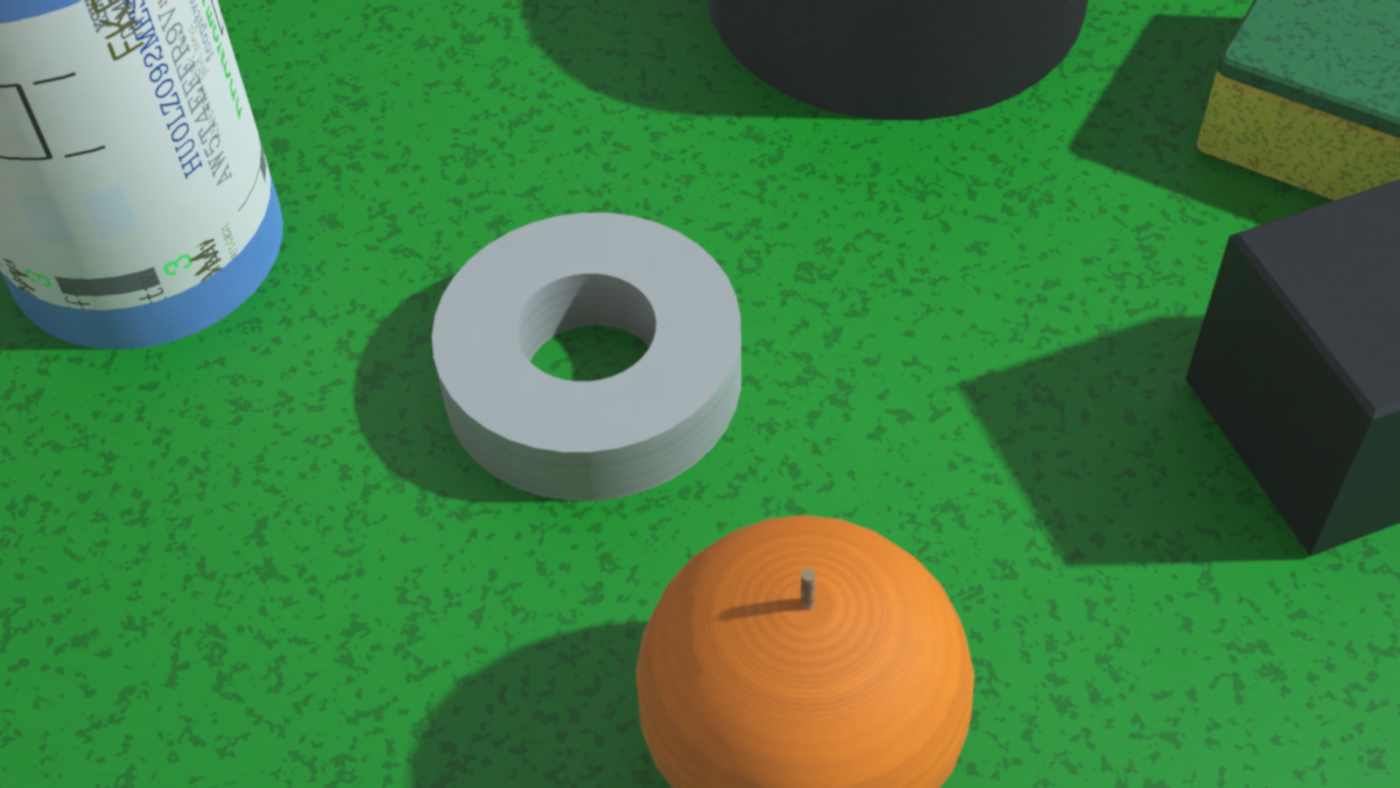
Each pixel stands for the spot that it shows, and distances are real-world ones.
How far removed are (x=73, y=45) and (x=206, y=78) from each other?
0.126ft

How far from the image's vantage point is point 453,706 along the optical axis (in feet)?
1.235

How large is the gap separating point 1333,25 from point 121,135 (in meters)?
0.289

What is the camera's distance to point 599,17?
0.505 metres

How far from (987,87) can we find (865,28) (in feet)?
0.133

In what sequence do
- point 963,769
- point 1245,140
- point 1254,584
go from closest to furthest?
point 963,769, point 1254,584, point 1245,140

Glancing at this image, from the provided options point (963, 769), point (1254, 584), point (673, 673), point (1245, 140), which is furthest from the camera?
point (1245, 140)

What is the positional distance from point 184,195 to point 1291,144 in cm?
26.6

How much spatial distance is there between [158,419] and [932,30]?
0.211m

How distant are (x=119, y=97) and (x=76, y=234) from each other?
0.131 ft

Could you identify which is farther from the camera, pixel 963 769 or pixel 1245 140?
pixel 1245 140

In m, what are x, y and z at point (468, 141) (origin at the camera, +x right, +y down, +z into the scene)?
(-0.061, -0.067, 0.477)

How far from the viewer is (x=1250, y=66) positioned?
0.438 metres

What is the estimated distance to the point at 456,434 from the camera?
41.8 cm

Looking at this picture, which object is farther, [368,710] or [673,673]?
[368,710]

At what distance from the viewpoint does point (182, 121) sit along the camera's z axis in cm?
39.7

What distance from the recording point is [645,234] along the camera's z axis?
42.9cm

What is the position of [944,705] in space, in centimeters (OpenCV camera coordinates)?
(4.4, 5.6, 32.4)

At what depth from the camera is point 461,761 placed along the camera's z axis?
36.9 cm

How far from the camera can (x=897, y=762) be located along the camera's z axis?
319 mm

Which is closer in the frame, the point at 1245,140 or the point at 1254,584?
the point at 1254,584

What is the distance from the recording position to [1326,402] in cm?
36.6

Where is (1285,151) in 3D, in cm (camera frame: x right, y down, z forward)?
(14.6, -6.0, 45.0)
